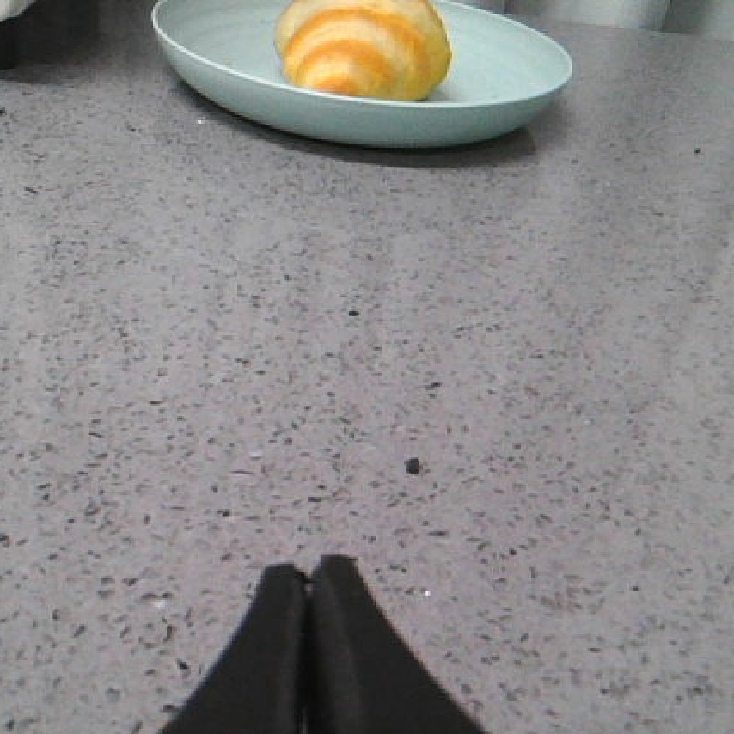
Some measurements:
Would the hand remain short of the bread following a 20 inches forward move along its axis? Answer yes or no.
no

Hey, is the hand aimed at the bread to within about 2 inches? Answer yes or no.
no

